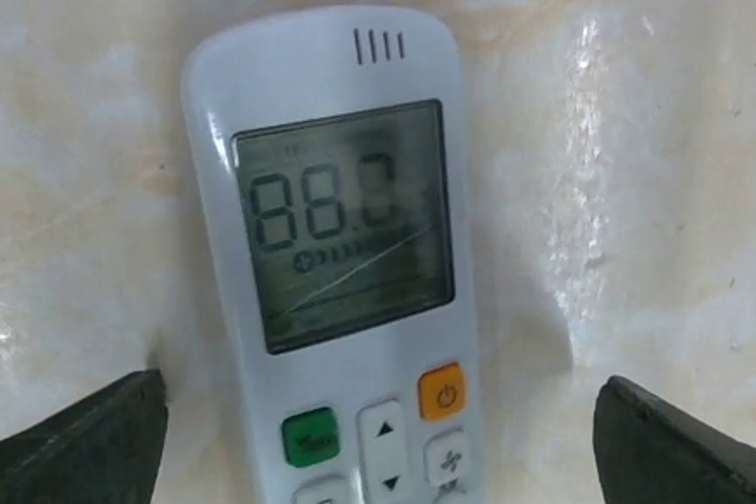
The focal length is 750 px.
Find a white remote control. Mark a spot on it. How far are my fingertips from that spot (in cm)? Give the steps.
Where the fingertips would meet: pixel (371, 396), depth ≈ 14.9 cm
White remote control: pixel (344, 333), depth ≈ 13.1 cm
Ahead = object depth - fingertip depth = 13.1 - 14.9 = -1.8 cm
Right of the fingertips ≈ -0.5 cm
Down from the fingertips ≈ -1.3 cm
Distance = √(ahead² + right² + down²) = √((-1.8)² + (-0.5)² + (-1.3)²) = 2.3 cm
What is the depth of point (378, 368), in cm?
13.6
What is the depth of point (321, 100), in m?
0.120
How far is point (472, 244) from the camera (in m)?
0.148
